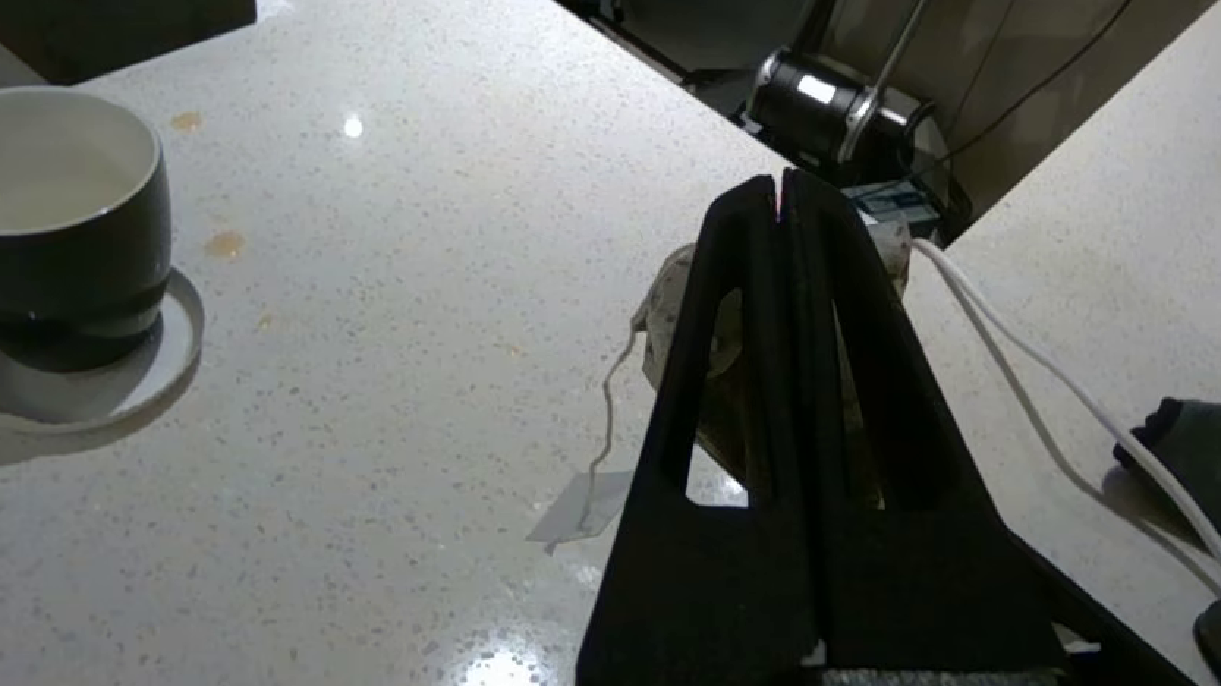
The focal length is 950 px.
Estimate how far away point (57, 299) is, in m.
0.37
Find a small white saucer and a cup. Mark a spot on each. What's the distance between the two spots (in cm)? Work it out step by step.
Small white saucer: at (37, 403), depth ≈ 39.4 cm
Cup: at (25, 176), depth ≈ 38.3 cm
Offset in the image plane ≈ 9.4 cm
Depth offset = 39.4 − 38.3 = 1.1 cm
Distance = √(offset in the image plane² + depth offset²) = √(9.4² + 1.1²) = 9.5 cm
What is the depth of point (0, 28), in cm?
53.9
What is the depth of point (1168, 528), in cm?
48.2
